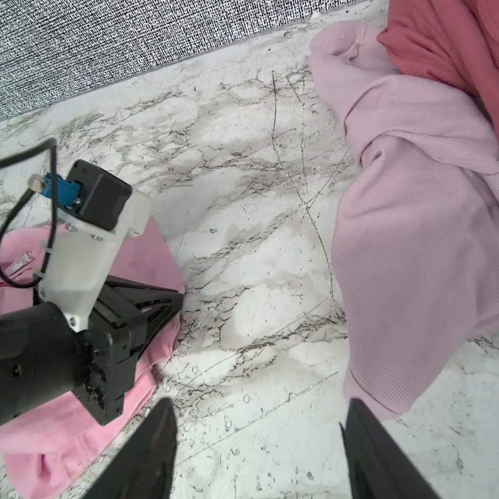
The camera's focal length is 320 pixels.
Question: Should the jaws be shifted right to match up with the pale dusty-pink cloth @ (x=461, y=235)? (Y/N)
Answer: Y.

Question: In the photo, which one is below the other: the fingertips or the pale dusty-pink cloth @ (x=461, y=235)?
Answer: In the photo, the fingertips are below the pale dusty-pink cloth @ (x=461, y=235).

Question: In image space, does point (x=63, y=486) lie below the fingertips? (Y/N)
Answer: Y.

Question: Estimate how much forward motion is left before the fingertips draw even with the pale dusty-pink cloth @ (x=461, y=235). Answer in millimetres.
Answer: 132 millimetres more.

